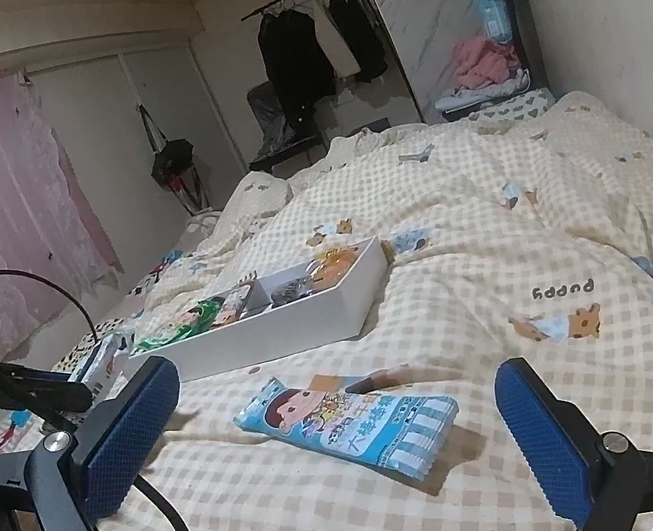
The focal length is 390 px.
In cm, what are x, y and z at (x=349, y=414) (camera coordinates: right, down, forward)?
(1.1, 7.2, 17.6)

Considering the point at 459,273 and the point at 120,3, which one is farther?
the point at 120,3

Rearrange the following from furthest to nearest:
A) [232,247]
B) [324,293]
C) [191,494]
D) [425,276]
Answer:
[232,247]
[425,276]
[324,293]
[191,494]

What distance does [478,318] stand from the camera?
0.838 ft

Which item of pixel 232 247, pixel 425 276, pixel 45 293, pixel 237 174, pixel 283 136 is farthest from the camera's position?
pixel 237 174

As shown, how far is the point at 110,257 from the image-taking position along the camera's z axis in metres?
1.77

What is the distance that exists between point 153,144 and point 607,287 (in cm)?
244.2

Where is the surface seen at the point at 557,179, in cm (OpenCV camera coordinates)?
(29.0, -10.5, 41.5)

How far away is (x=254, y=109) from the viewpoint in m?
2.71

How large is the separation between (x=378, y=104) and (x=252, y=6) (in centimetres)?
120.2

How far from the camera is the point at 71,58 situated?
1584mm

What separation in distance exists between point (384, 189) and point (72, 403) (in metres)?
0.52

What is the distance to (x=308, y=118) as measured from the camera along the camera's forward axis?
2447 mm

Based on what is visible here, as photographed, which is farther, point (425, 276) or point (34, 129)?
point (34, 129)

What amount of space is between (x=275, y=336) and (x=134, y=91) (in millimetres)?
2409

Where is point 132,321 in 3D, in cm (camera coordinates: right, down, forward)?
(-45.3, 13.5, 81.7)

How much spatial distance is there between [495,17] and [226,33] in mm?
2075

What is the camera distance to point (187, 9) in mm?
2343

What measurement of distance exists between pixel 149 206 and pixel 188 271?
1462 millimetres

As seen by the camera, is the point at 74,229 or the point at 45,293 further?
the point at 74,229

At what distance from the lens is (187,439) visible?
0.753ft

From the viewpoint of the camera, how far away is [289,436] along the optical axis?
0.18 meters

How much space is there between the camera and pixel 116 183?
187.1cm
